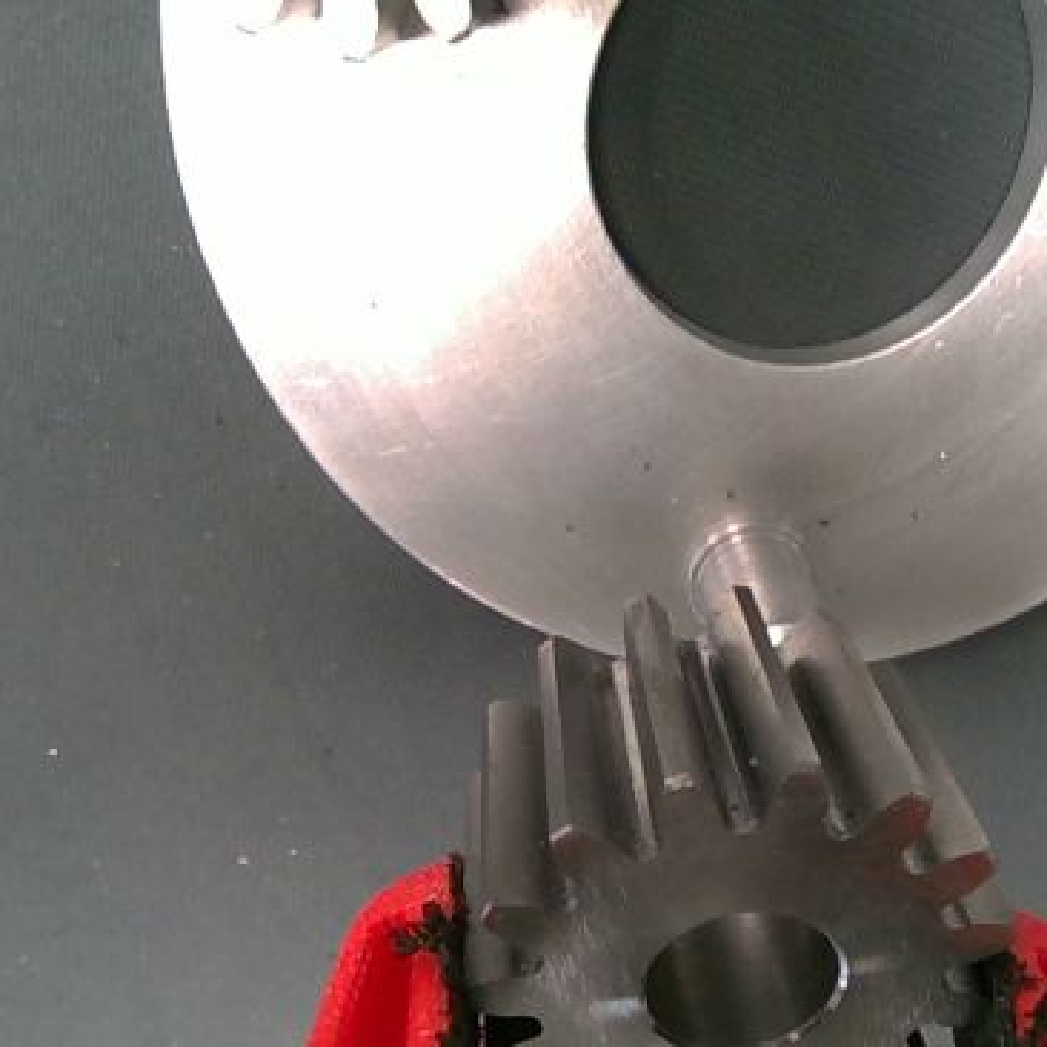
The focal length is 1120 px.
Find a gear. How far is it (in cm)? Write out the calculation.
Pixel: (733, 876)
Endpoints: (470, 939), (960, 793)
Apparent span = sqrt((960 - 470)^2 + (939 - 793)^2) = 511 px
Physical span ≈ 3.8 cm
Distance = focal length * physical span / apparent span = 1120 * 3.8 / 511 = 8.3 cm
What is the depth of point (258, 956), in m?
0.184
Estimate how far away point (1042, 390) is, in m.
0.131
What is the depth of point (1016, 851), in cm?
18.1
